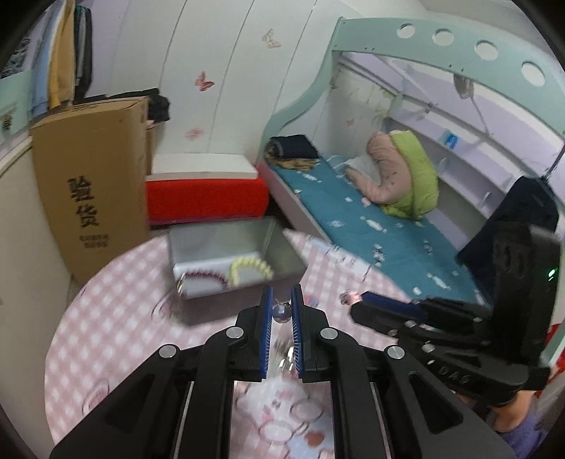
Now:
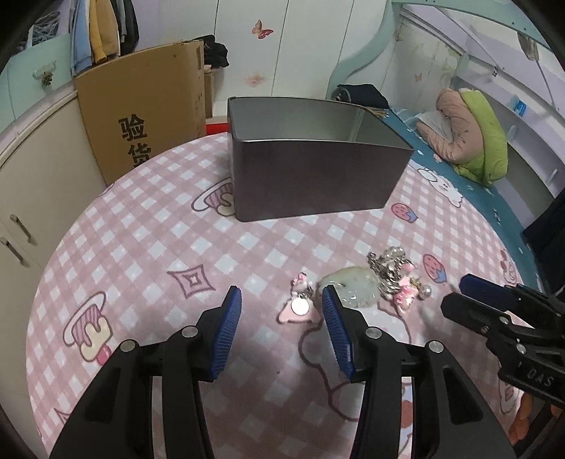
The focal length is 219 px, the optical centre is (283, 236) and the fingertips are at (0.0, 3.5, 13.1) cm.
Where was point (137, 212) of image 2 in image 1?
[112, 318]
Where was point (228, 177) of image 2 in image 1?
[173, 287]
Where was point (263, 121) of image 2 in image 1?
[195, 244]
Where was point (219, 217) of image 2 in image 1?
[173, 323]
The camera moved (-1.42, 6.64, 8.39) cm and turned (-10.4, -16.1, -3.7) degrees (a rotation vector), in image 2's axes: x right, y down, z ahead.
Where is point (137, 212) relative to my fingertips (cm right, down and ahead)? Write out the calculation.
Match in image 1: (112, 318)
Lens distortion: too large to triangulate
Estimated depth ≈ 16.0 cm
Right of the camera ≈ -12.9 cm
Down from the camera ≈ -2.2 cm
Offset = (right, down, depth) - fingertips = (-12.9, -2.2, 16.0) - (0.0, 3.5, 13.1) = (-12.9, -5.7, 2.9) cm
Is that point where the fingertips would close? no
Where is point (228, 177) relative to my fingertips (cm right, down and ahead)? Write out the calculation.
Match in image 1: (173, 287)
Lens distortion: too large to triangulate
Estimated depth ≈ 19.8 cm
Right of the camera ≈ -5.3 cm
Down from the camera ≈ -5.6 cm
Offset = (right, down, depth) - fingertips = (-5.3, -5.6, 19.8) - (0.0, 3.5, 13.1) = (-5.3, -9.1, 6.7) cm
Is that point where the fingertips would close? no
